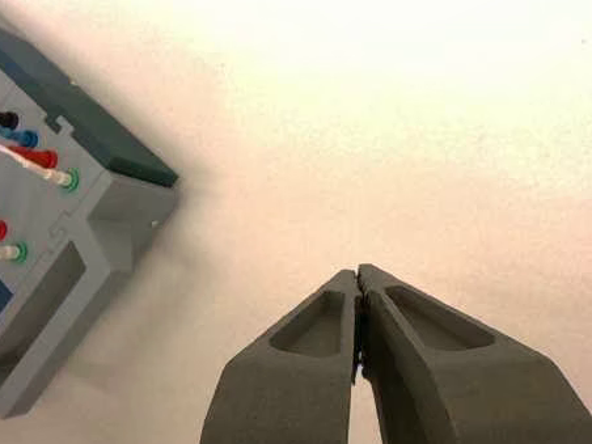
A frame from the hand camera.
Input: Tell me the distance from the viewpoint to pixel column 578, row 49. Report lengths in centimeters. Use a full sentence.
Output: Pixel column 578, row 49 appears at a camera distance of 32.4 cm.
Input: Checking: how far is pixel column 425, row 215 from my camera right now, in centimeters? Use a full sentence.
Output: The camera is separated from pixel column 425, row 215 by 34.9 cm.
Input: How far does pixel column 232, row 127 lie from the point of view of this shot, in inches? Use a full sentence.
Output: Looking through the camera, pixel column 232, row 127 is about 15.9 in away.
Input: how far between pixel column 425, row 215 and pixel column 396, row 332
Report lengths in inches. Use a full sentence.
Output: The Euclidean distance from pixel column 425, row 215 to pixel column 396, row 332 measures 10.1 in.
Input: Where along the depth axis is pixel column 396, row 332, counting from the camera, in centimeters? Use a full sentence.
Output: From the lens, pixel column 396, row 332 is about 10.1 cm away.
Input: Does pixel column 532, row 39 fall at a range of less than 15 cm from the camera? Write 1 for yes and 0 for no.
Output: 0
